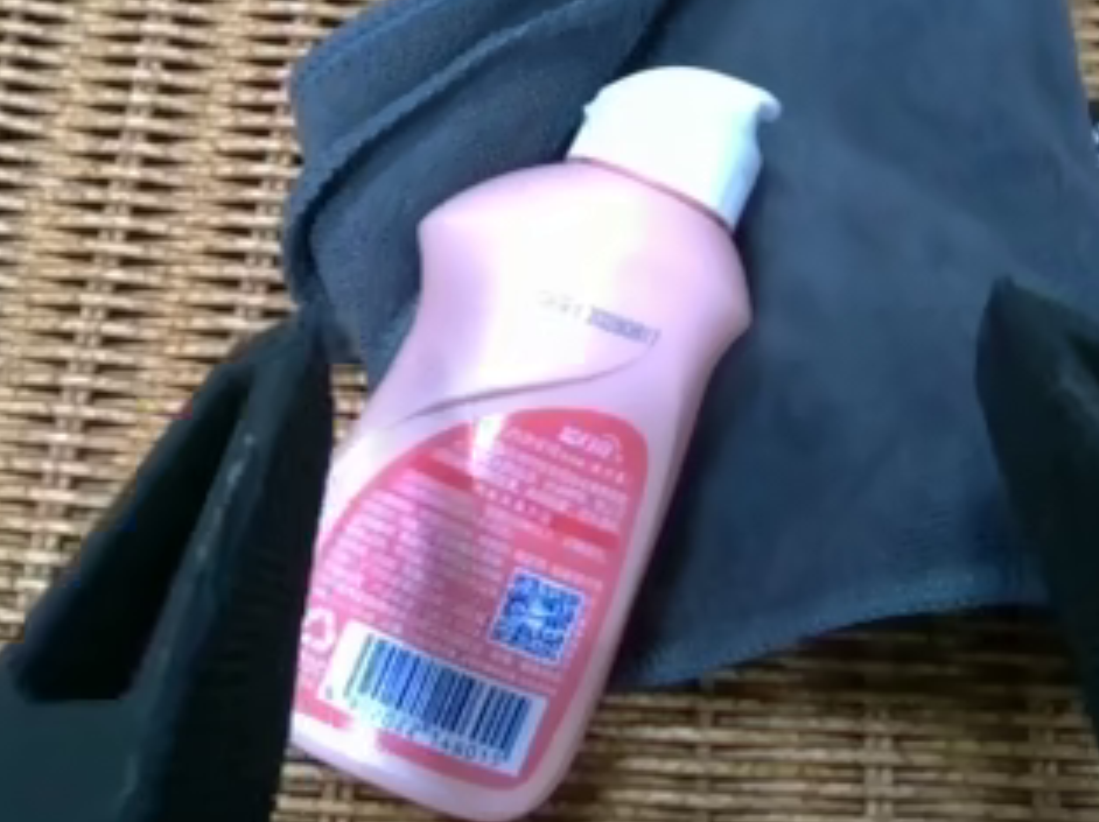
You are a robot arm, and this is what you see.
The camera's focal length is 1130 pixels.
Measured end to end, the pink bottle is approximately 4.5 inches.
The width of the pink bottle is 1.8 inches.
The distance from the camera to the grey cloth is 7.1 inches.
